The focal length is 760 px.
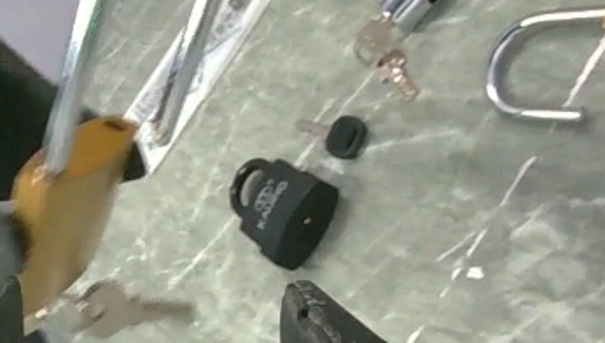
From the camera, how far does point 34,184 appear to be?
0.184 metres

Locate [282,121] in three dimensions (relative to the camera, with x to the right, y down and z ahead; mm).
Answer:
(-16, -34, 525)

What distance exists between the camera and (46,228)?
0.190 m

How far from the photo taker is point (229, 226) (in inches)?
20.72

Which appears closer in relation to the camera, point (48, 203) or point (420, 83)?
point (48, 203)

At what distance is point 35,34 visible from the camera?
74.9cm

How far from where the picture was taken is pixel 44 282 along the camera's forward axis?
0.197m

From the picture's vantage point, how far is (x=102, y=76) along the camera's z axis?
2.413ft

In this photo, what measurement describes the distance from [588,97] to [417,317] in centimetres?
13.4

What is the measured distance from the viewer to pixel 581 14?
1.285 ft

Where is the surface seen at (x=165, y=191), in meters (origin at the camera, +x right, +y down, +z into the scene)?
(-0.110, 0.016, 0.594)

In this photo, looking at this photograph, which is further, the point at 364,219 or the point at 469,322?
the point at 364,219

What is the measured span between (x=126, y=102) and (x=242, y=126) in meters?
0.178

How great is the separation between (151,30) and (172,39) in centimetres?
4.4

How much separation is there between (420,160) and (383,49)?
0.268 feet

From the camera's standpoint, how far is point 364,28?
49.4 centimetres

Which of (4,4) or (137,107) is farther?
(4,4)

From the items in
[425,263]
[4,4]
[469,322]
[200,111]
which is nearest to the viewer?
[469,322]

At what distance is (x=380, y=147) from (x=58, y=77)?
45.0cm

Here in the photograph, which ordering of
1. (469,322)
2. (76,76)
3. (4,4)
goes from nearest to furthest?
(76,76)
(469,322)
(4,4)

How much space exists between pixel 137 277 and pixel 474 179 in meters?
0.290

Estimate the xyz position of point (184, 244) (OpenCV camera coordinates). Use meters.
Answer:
(-0.088, 0.053, 0.553)

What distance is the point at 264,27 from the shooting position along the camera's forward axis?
1.882ft
